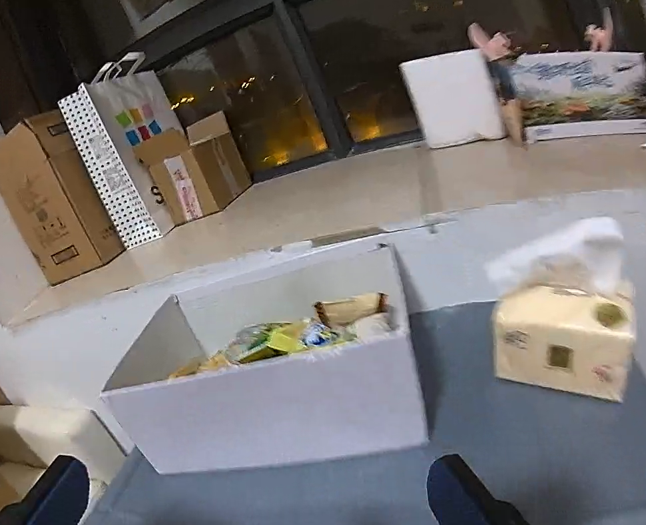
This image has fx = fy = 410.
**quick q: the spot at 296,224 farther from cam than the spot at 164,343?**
yes

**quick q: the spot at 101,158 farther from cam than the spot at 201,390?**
yes

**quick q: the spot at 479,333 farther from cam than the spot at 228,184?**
no

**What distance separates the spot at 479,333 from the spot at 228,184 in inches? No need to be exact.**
26 inches

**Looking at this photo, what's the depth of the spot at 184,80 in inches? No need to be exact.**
39 inches

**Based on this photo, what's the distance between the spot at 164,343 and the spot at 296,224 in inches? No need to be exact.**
10 inches

